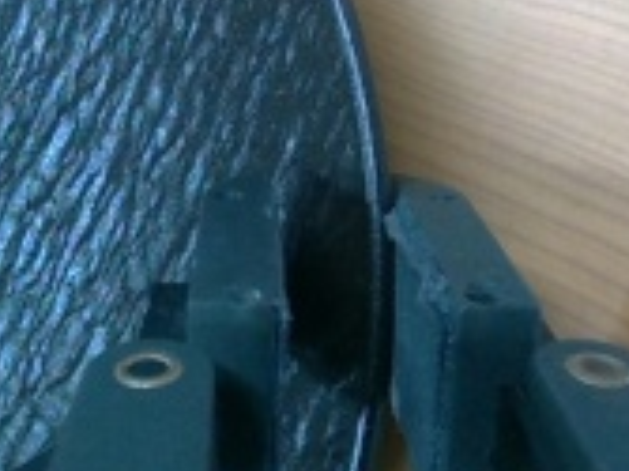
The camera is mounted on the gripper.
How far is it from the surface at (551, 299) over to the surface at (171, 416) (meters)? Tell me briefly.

Going straight from the surface at (551, 299) to the surface at (171, 416) covers 0.066 m.

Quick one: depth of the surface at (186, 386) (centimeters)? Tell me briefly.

Relative to the camera, the surface at (186, 386) sits at a depth of 6.5 cm.

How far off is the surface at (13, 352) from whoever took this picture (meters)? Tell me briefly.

The surface at (13, 352) lies at roughly 0.141 m from the camera.

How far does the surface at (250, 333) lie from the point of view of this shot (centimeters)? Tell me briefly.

The distance between the lens and the surface at (250, 333) is 7.1 cm.

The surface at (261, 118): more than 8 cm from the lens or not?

Yes

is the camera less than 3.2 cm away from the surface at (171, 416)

No

